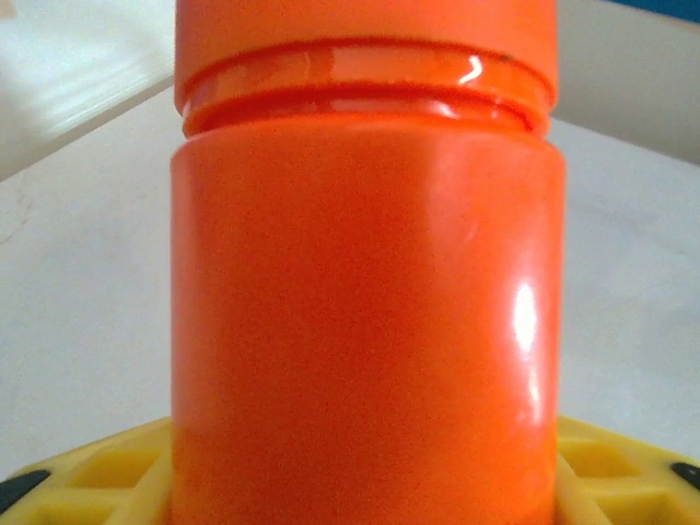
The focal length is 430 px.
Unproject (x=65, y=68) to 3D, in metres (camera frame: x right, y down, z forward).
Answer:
(-0.282, -0.191, 0.421)

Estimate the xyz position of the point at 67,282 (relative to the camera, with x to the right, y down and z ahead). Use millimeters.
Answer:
(-218, 16, 328)

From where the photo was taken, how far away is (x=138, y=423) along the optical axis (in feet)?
0.874

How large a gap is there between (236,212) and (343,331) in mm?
19

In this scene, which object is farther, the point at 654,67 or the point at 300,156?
the point at 654,67

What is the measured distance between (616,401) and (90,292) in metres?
0.397

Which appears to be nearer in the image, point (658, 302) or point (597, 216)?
point (658, 302)

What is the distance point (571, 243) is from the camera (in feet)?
1.343

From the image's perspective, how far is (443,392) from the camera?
0.165 feet

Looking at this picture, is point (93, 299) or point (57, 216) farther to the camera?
point (57, 216)

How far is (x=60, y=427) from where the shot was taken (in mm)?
261

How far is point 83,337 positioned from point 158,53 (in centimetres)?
37.3

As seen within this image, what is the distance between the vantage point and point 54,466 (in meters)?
0.063

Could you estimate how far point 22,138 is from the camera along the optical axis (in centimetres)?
41.0

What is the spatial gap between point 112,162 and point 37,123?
0.264 feet

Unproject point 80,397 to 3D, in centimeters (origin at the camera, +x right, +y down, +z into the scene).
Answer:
(-17.3, 8.7, 27.3)

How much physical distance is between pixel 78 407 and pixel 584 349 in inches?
14.23

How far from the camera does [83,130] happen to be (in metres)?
0.455

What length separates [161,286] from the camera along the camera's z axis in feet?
1.097

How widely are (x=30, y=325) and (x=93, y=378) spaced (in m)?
0.069

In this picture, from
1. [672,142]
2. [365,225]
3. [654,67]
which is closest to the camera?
[365,225]

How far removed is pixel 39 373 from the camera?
0.920ft

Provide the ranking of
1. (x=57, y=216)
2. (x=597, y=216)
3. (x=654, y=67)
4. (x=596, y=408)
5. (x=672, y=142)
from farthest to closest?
1. (x=672, y=142)
2. (x=654, y=67)
3. (x=597, y=216)
4. (x=57, y=216)
5. (x=596, y=408)
